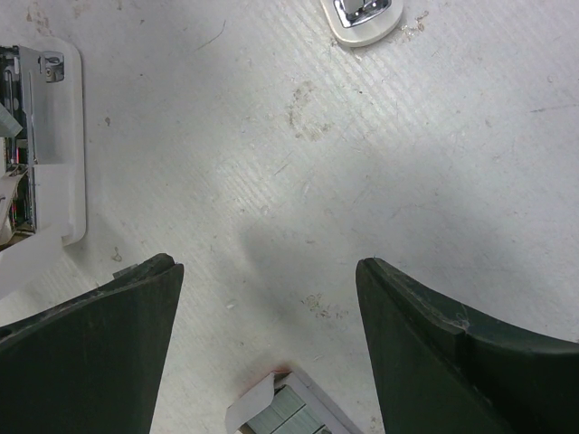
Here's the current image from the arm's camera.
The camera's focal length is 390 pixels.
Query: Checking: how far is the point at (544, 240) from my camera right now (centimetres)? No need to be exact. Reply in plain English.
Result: The point at (544, 240) sits 16 cm from the camera.
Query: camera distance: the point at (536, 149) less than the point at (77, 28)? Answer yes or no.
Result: Yes.
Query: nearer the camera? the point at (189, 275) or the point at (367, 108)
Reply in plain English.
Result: In the comparison between the point at (189, 275) and the point at (367, 108), the closer to the camera is the point at (367, 108).
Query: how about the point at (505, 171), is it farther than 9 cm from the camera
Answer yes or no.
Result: Yes.
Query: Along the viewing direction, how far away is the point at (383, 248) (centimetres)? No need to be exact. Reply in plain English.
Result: The point at (383, 248) sits 17 cm from the camera.
